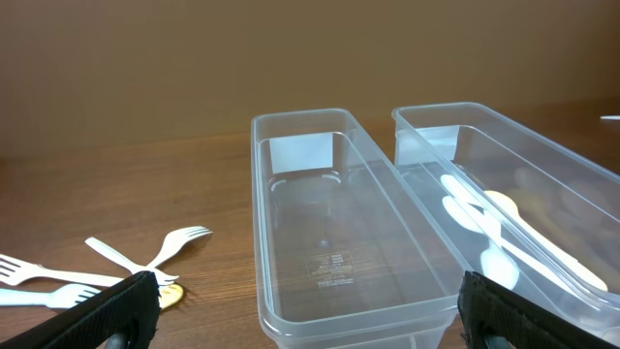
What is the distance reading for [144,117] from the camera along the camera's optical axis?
0.567 meters

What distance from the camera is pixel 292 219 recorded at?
0.385 m

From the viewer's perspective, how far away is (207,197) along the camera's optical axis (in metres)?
0.432

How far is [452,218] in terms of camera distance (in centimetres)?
35.2

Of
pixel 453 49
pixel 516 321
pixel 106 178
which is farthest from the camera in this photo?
pixel 453 49

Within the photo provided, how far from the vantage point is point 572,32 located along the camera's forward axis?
2.041ft

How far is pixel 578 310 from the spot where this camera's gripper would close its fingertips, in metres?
0.207

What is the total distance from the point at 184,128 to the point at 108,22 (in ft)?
0.650

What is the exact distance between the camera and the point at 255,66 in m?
0.552

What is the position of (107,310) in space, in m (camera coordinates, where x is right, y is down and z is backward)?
(-0.047, 0.031, -0.072)

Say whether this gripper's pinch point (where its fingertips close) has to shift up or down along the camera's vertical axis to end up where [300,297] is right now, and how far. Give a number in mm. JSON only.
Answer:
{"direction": "down", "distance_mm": 79}

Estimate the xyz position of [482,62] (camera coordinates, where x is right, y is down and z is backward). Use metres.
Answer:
(0.344, -0.226, -0.624)

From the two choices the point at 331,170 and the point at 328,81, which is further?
the point at 328,81

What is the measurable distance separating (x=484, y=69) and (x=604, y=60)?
0.924 ft

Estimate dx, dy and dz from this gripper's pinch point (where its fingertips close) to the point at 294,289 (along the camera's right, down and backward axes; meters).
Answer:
(-0.014, 0.075, -0.204)

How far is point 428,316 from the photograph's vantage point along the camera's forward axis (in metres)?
0.179

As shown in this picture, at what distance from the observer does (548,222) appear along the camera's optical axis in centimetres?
35.5

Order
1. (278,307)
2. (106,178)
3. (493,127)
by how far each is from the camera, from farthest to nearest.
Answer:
(106,178) > (493,127) > (278,307)

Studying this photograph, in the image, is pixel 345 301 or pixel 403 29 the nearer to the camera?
pixel 345 301

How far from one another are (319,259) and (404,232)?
9.7 centimetres

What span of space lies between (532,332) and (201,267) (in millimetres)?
312

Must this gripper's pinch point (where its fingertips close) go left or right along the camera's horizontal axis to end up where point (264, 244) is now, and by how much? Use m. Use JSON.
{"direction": "left", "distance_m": 0.032}

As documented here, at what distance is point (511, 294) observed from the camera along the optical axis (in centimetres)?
7.6

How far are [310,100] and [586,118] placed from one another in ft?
1.787

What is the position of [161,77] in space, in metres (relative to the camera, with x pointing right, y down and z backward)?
(-0.255, -0.168, -0.534)
